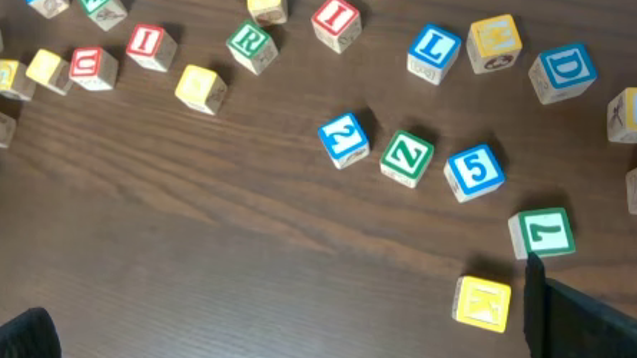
Depth reading at the yellow block at (484, 304)?

Around 12.0 inches.

What's the grasp width for the yellow block at (484, 304)?

Around 1.4 inches.

